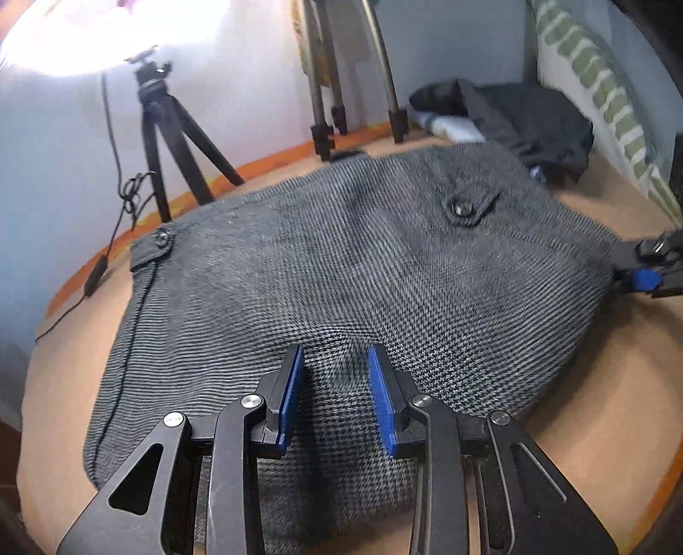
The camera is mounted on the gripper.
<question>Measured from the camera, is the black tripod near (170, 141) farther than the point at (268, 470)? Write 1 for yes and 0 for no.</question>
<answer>1</answer>
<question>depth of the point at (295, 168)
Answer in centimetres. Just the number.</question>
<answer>31.1</answer>
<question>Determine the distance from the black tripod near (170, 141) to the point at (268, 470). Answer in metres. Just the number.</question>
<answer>0.271</answer>
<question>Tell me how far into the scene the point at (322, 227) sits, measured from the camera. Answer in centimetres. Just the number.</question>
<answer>18.5</answer>
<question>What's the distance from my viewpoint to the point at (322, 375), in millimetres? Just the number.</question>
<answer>119</answer>
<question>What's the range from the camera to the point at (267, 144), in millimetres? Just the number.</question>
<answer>353</answer>
